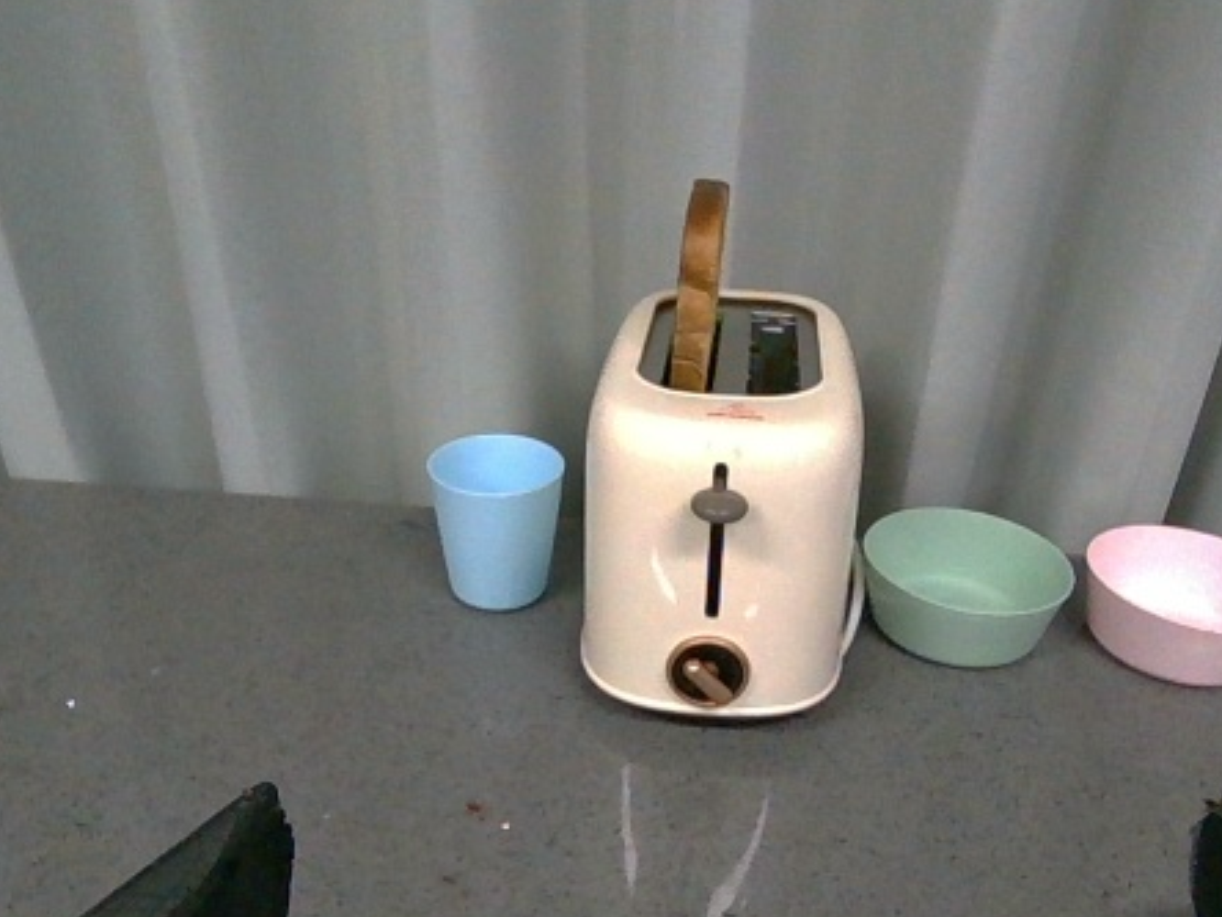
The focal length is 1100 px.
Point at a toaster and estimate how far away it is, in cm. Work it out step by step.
Location: (725, 579)
Opposite edges: (584, 501), (857, 507)
Apparent span = sqrt((857 - 584)^2 + (507 - 501)^2) = 273 px
Real span ≈ 12.3 cm
Depth = focal length * real span / apparent span = 1100 * 12.3 / 273 = 49.6 cm
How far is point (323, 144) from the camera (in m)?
0.652
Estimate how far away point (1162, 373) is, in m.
0.637
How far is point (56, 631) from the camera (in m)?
0.619
